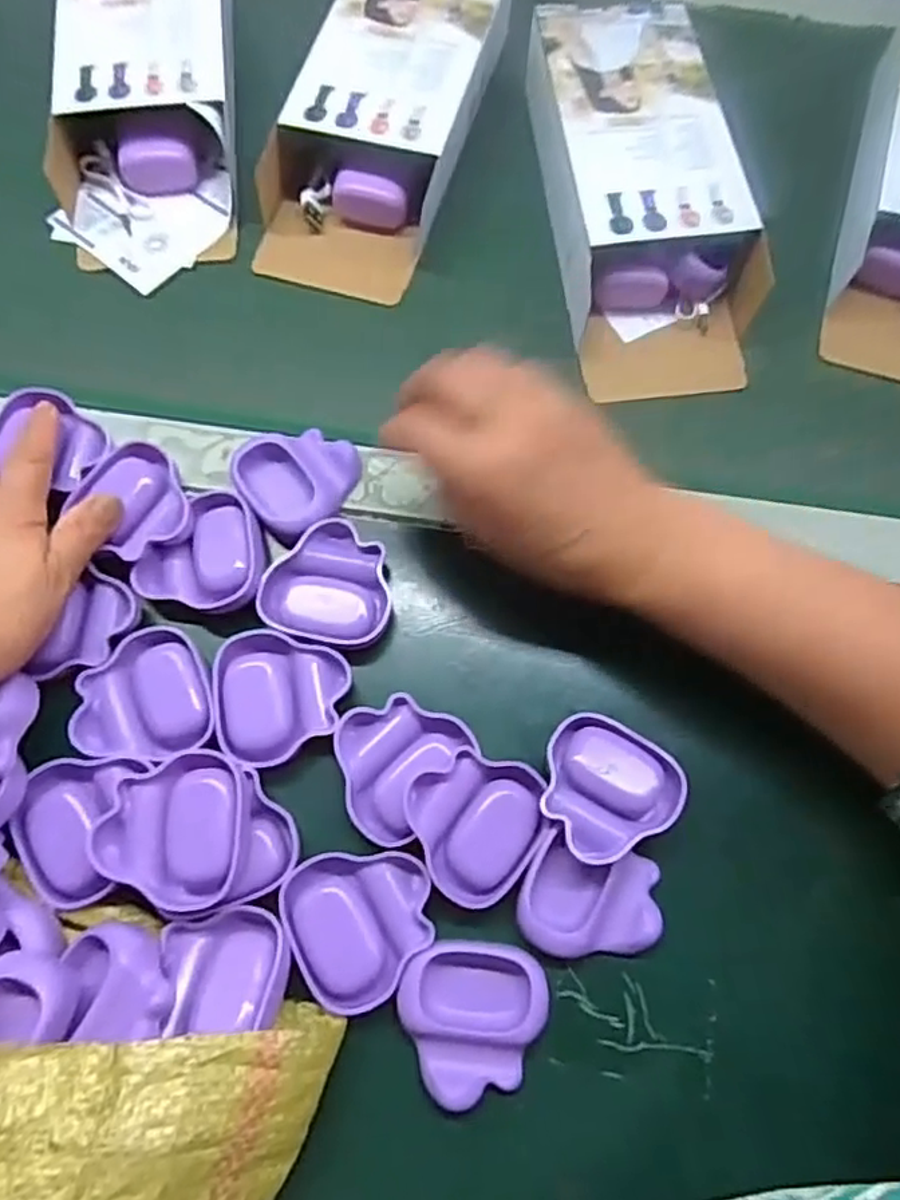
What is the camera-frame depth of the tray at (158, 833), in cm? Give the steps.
Opposite edges: (177, 756), (176, 914)
Real size parallel to the image plane ≈ 6.8 cm
Apparent size = sqrt((177 - 176)^2 + (914 - 756)^2) = 158 px
Focal length ≈ 770 px
Depth = focal length * real size / apparent size = 770 * 6.8 / 158 = 33.1 cm
